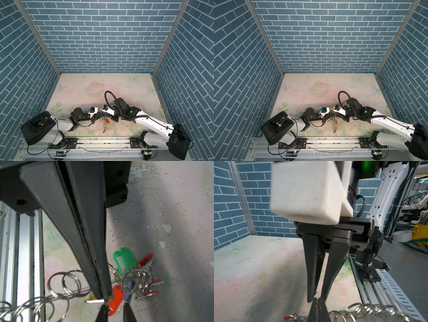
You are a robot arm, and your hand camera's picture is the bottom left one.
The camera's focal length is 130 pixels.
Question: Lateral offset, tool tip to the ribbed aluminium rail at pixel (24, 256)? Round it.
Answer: Left by 17 centimeters.

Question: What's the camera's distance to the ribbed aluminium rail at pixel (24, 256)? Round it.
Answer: About 24 centimeters.

